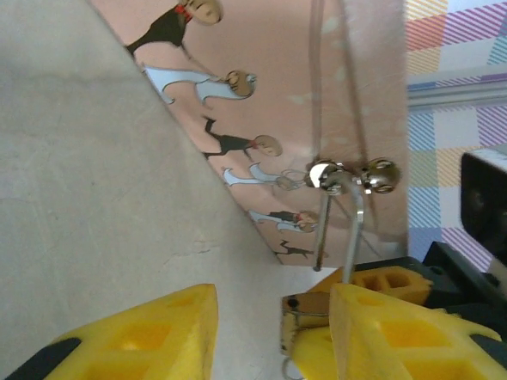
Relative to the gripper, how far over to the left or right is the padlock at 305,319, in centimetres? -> Just about 1.4 centimetres to the right.
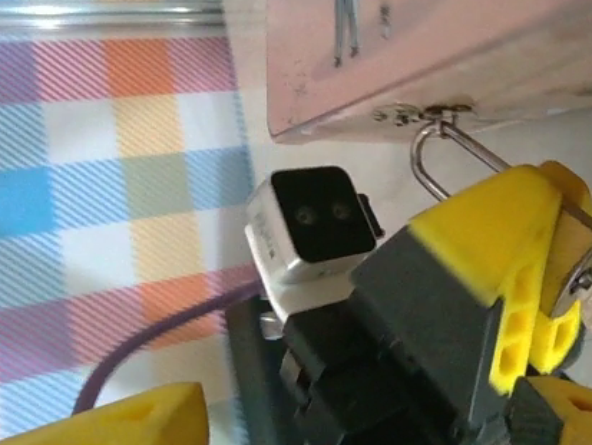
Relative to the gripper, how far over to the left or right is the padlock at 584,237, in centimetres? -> Just about 6.0 centimetres to the right.
